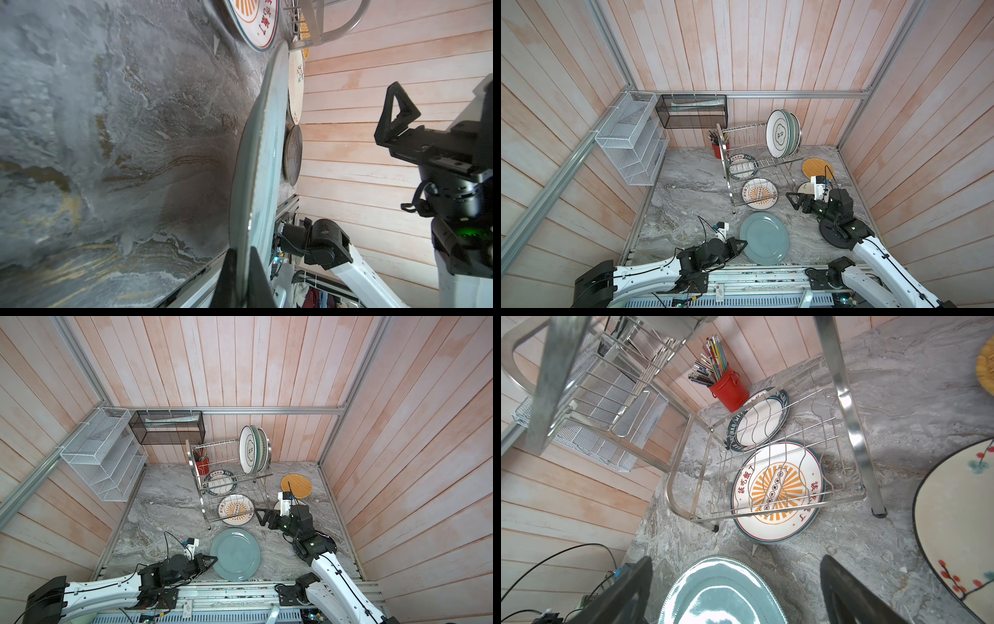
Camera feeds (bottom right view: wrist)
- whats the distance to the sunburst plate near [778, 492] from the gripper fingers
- 26.1 centimetres.
